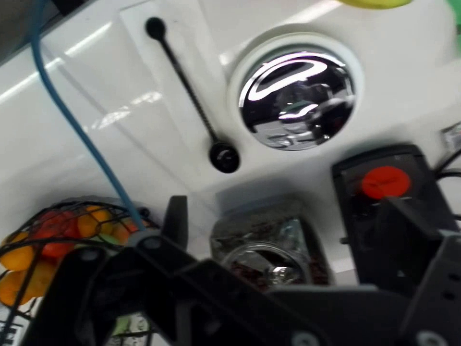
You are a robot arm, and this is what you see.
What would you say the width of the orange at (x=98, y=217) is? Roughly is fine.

I'd put it at 5 cm.

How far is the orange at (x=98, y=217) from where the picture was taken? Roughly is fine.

The camera is 51 cm from the orange at (x=98, y=217).

